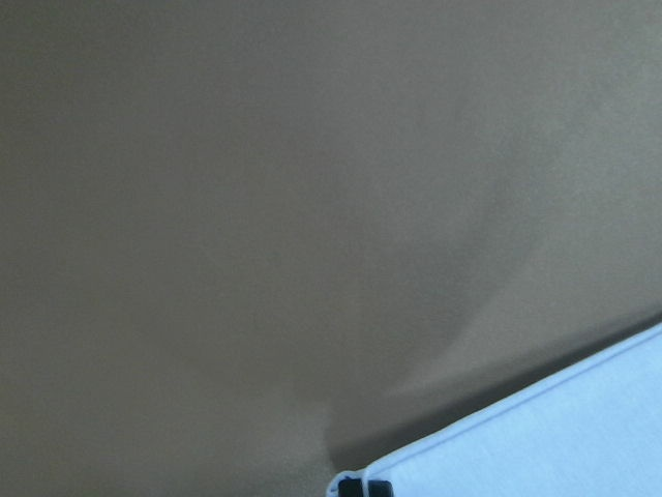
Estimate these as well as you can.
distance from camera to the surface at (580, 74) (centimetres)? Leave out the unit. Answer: 17.0
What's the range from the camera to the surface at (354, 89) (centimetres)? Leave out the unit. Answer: 16.4
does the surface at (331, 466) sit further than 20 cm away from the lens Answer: no
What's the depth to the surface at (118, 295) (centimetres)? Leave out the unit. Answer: 16.1
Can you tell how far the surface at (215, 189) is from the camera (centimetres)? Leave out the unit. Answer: 16.2
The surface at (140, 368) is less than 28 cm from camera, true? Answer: yes
